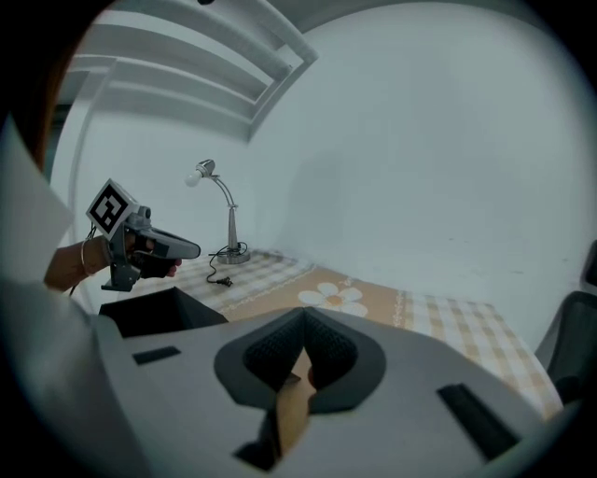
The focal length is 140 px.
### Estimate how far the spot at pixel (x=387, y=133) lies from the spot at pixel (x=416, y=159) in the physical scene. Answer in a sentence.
The actual distance between the spot at pixel (x=416, y=159) and the spot at pixel (x=387, y=133) is close to 131 mm.

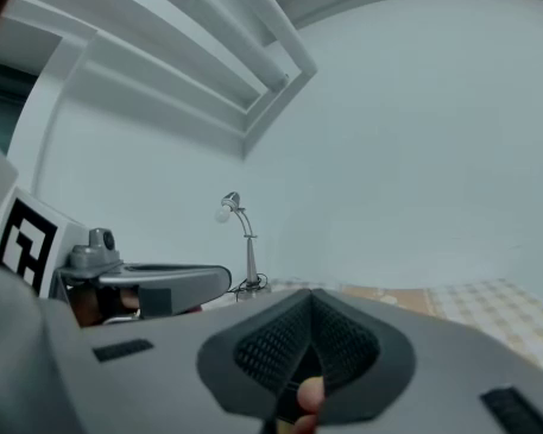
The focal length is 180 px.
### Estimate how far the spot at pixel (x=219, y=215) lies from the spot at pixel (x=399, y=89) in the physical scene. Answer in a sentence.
The actual distance between the spot at pixel (x=399, y=89) and the spot at pixel (x=219, y=215) is close to 895 mm.

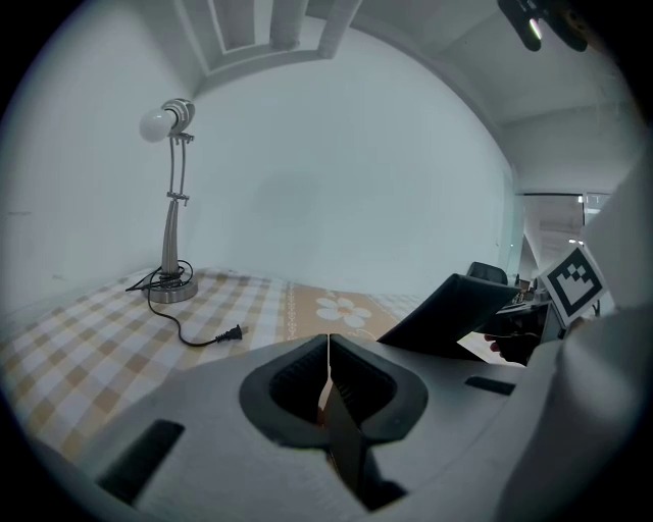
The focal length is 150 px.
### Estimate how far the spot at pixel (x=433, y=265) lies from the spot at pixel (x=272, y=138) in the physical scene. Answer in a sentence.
The actual distance between the spot at pixel (x=272, y=138) and the spot at pixel (x=433, y=265) is close to 971 mm.

